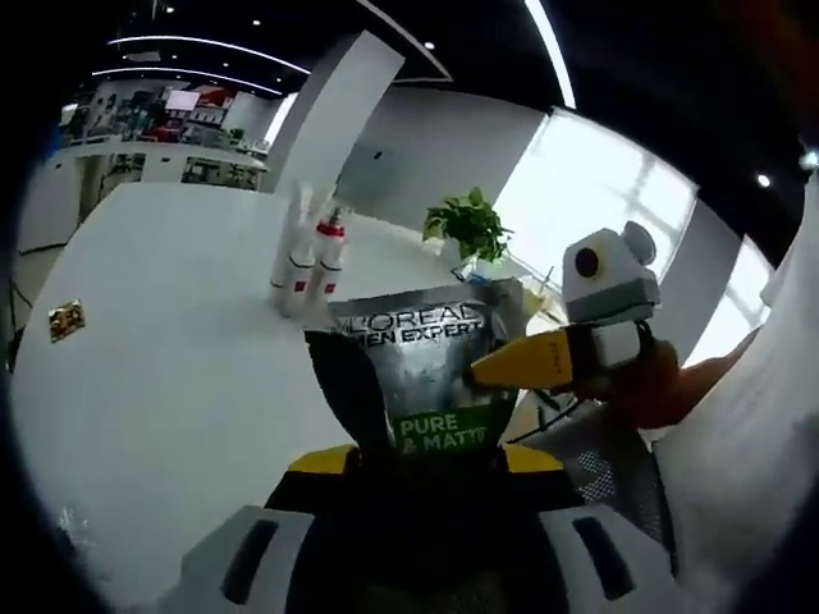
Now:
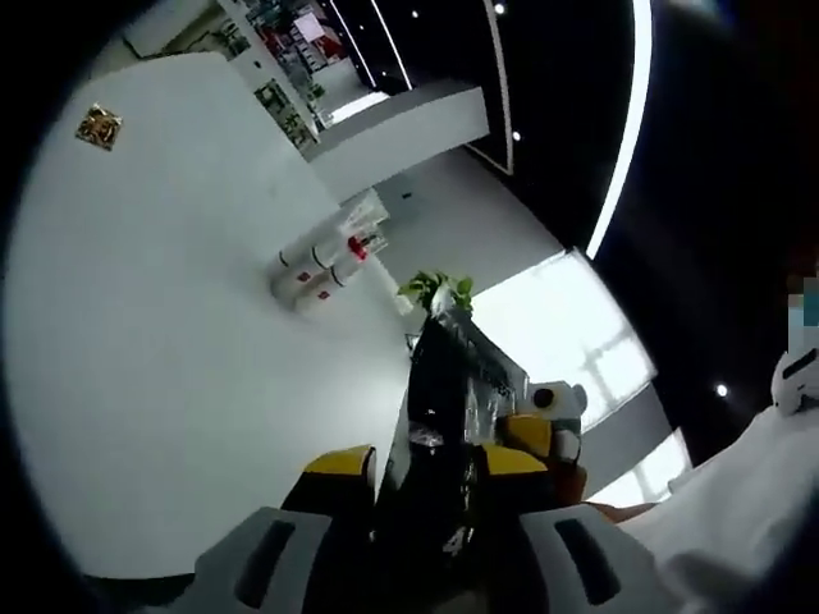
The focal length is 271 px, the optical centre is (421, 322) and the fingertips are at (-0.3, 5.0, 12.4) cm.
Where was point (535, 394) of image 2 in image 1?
[576, 260]
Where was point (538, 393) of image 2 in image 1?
[579, 257]
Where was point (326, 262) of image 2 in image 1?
[308, 261]
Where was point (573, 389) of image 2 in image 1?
[622, 234]
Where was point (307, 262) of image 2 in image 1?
[294, 272]
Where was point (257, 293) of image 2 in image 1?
[272, 324]
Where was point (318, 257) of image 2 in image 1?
[296, 262]
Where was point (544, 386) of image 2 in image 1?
[583, 245]
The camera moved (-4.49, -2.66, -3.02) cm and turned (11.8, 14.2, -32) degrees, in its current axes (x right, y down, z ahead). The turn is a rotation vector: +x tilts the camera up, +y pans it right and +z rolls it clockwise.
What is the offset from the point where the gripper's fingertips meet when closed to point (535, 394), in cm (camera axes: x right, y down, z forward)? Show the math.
In image 1: (576, 260)
Lens distortion: too large to triangulate
Depth ≈ 26.1 cm
Right of the camera ≈ 12.0 cm
Down from the camera ≈ 7.6 cm
From the fingertips = (right, down, depth) − fingertips = (12.0, 7.6, 26.1) − (-0.3, 5.0, 12.4) = (12.3, 2.6, 13.7) cm
Between the fingers? no
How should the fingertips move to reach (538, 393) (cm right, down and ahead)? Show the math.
In image 1: (579, 257)
Lens distortion: too large to triangulate
Depth ≈ 26.0 cm
Right of the camera ≈ 12.2 cm
Down from the camera ≈ 7.4 cm
From the fingertips = (right, down, depth) − fingertips = (12.2, 7.4, 26.0) − (-0.3, 5.0, 12.4) = (12.5, 2.4, 13.6) cm
Between the fingers? no
